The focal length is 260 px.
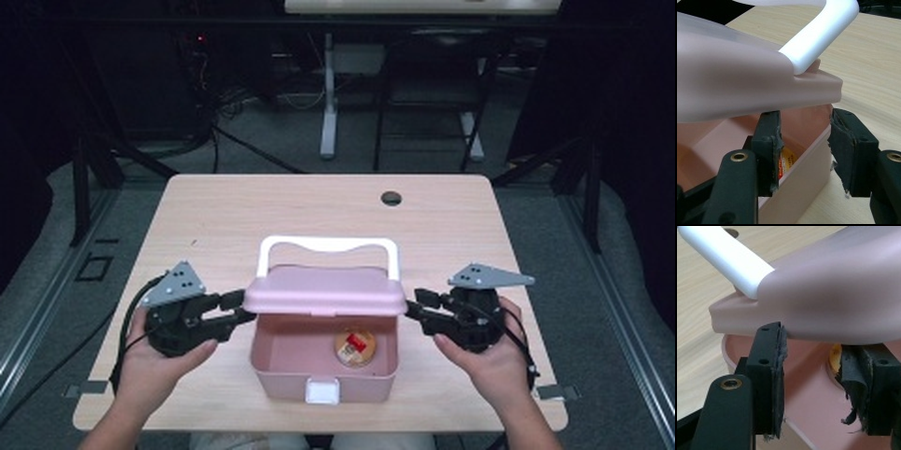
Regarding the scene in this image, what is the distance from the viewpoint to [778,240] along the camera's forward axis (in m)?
0.536

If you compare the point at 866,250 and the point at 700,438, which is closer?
the point at 700,438

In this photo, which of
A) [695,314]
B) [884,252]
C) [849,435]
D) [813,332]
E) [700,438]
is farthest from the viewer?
[695,314]

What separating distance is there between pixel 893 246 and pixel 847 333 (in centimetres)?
3.2

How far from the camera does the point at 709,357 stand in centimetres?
33.1

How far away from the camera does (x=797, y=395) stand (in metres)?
0.303

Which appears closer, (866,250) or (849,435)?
(866,250)

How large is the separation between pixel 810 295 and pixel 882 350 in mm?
32

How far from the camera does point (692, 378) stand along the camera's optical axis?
31.0cm

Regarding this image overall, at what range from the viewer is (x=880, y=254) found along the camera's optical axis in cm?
7.6

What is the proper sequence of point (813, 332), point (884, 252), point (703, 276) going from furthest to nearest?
point (703, 276) > point (813, 332) > point (884, 252)

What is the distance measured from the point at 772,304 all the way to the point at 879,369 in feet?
0.203

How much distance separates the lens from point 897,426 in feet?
0.244

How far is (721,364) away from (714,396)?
0.269 meters

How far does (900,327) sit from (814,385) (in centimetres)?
23.8

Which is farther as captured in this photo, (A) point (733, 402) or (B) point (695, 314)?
(B) point (695, 314)

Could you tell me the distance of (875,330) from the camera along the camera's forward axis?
84mm

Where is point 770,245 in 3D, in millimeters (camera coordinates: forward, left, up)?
(520, 37, 190)

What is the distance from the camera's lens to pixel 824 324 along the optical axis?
95 millimetres

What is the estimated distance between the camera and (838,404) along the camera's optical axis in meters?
0.300

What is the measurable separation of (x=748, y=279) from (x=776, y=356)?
0.204ft

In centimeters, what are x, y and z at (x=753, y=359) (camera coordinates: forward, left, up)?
(8.0, 1.1, -0.7)

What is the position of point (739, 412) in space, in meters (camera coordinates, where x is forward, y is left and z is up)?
(0.061, 0.011, -0.018)
